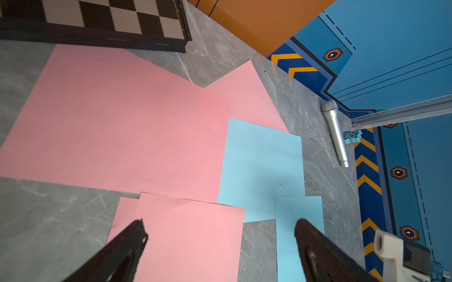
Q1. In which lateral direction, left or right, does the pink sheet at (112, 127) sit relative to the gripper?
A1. Left.

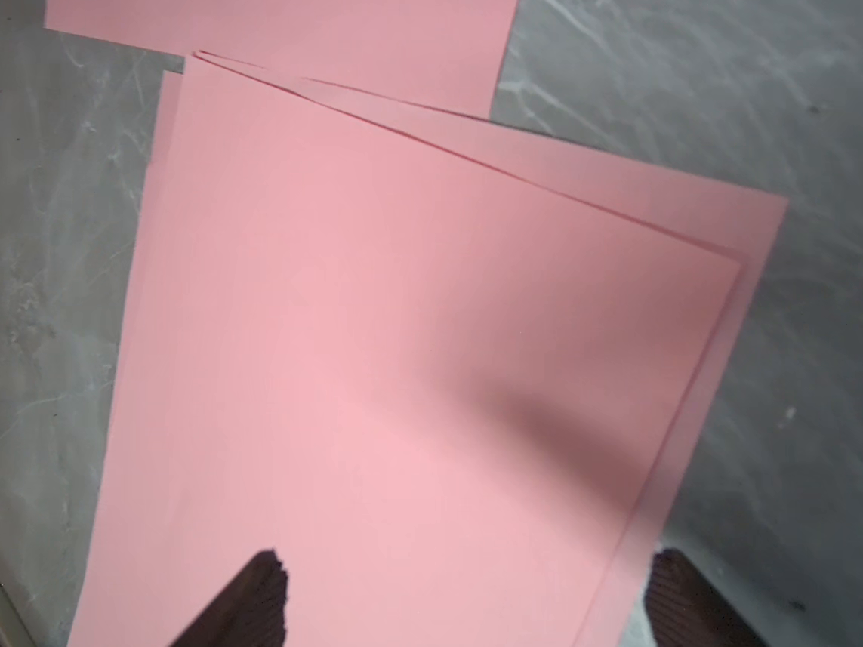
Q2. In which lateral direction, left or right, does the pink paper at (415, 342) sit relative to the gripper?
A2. Left.

